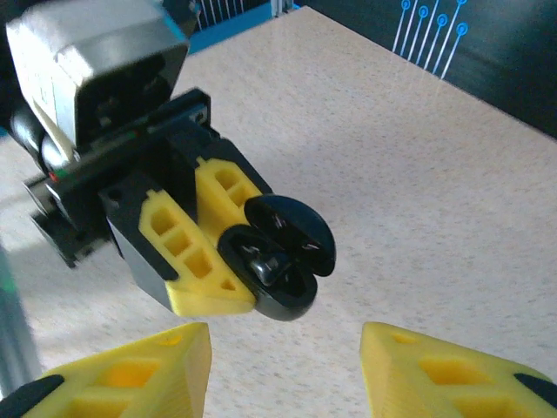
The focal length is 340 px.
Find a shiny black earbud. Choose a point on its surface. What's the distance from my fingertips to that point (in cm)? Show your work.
Where the fingertips would meet: at (284, 339), depth ≈ 9.3 cm
Shiny black earbud: at (283, 218), depth ≈ 14.3 cm
Forward = object depth - fingertip depth = 14.3 - 9.3 = 5.0 cm
Right of the fingertips ≈ 0.0 cm
Down from the fingertips ≈ -3.2 cm
Straight-line distance = √(forward² + right² + down²) = √(5.0² + 0.0² + (-3.2)²) = 5.9 cm
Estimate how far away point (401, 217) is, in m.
0.436
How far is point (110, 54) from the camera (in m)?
0.102
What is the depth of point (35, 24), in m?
0.100
